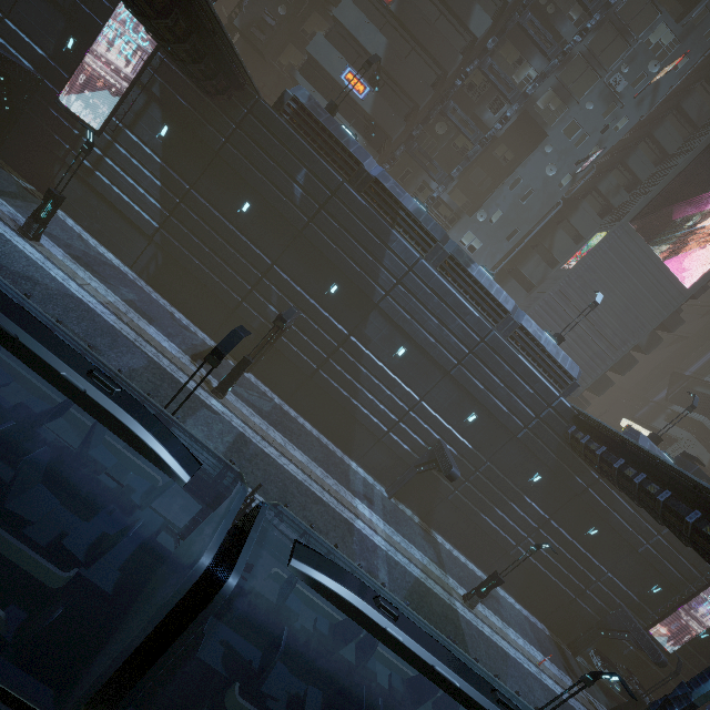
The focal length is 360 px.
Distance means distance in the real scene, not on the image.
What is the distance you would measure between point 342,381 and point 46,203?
16399mm

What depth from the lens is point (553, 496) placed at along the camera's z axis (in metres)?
23.3

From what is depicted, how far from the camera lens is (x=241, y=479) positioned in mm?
13859

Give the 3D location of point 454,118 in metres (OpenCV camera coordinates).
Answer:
(7.89, -18.82, 28.20)

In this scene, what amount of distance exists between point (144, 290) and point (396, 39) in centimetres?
2569

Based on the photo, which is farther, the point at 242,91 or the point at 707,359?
the point at 707,359

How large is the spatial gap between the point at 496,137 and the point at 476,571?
33.9 m

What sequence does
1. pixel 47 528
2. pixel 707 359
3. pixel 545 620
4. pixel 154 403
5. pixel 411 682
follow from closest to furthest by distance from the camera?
pixel 47 528
pixel 411 682
pixel 154 403
pixel 545 620
pixel 707 359

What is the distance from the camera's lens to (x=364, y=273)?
2042 cm

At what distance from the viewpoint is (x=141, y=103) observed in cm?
1894

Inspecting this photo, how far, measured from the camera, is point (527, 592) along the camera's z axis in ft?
81.6

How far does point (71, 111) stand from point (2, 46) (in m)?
5.45

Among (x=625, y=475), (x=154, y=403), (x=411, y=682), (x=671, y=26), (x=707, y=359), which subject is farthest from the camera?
(x=707, y=359)

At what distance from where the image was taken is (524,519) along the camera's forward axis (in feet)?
76.8

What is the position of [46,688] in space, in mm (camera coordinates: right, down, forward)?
(-4018, 4336, 4617)

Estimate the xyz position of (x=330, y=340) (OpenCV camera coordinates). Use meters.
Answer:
(-1.49, -0.89, 21.19)

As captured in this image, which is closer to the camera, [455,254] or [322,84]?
[455,254]

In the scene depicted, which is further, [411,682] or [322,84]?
[322,84]

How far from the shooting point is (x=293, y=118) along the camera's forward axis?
63.6 feet

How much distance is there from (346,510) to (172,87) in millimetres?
23704

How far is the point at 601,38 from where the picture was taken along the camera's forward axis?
93.7ft

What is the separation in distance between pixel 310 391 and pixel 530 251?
25.4 m

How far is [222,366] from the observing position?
781 inches
